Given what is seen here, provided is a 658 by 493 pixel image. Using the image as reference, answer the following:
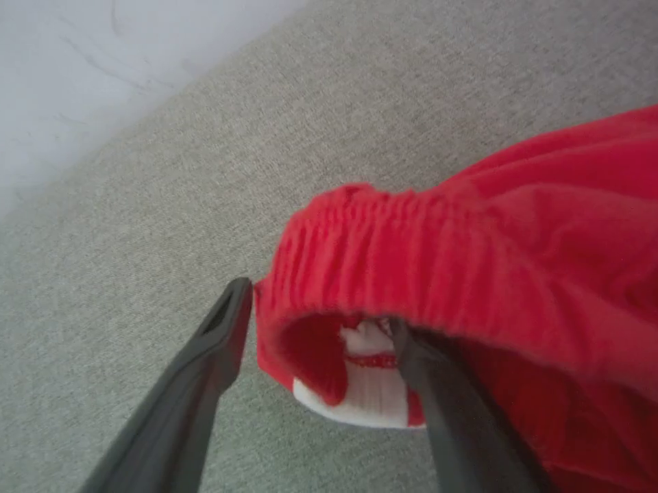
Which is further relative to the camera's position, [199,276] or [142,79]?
[142,79]

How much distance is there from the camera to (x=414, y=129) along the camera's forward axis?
5.63 inches

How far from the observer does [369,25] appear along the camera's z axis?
0.18 meters

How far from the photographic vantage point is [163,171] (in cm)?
19.0

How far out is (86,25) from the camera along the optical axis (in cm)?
24.7

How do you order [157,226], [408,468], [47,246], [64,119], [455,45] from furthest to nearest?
[64,119] → [47,246] → [157,226] → [455,45] → [408,468]

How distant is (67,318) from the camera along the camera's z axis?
17.8 centimetres

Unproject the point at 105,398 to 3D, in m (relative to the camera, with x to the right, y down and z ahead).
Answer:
(-0.102, 0.069, 0.153)

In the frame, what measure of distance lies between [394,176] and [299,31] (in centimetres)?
12.3

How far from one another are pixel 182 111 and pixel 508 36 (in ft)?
0.60

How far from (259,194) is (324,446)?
10.7 cm

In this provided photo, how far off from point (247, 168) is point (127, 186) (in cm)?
8.3

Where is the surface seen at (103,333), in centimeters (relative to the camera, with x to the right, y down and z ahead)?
(-11.1, 4.3, 16.6)

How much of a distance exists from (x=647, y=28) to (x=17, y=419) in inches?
13.57

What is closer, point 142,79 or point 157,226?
point 157,226

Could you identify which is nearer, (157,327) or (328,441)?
(328,441)

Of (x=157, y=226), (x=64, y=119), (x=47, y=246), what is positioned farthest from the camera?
(x=64, y=119)

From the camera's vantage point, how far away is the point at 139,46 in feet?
0.91

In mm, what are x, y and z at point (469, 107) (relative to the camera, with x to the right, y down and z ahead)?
(59, -58, 138)

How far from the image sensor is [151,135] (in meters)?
0.21

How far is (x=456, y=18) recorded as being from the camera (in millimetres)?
158

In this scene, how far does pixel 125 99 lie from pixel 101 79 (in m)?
0.03

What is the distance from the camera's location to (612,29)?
0.13 meters
